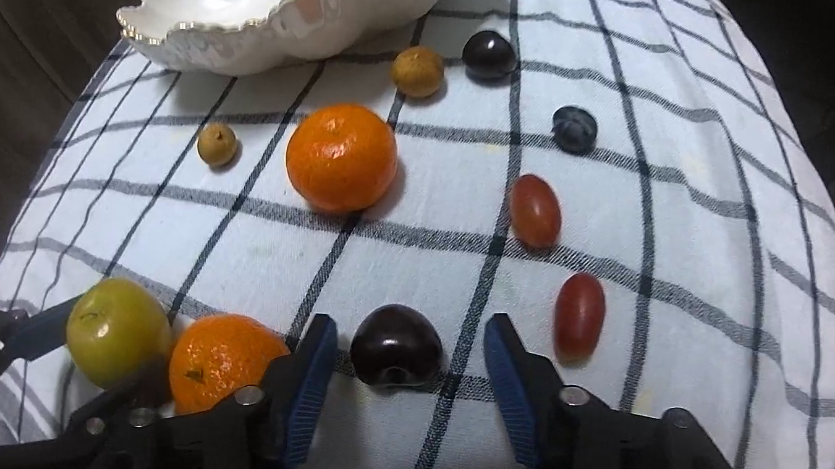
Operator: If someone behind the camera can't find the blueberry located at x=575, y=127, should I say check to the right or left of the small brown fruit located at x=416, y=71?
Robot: Right.
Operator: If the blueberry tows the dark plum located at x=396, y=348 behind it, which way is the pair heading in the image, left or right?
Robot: Right.
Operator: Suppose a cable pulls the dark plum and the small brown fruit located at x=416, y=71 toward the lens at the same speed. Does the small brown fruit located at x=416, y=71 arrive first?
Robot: No.
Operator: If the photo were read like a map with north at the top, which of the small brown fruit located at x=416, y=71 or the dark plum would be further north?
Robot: The small brown fruit.
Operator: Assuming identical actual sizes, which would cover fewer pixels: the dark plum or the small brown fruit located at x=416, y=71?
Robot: The small brown fruit.
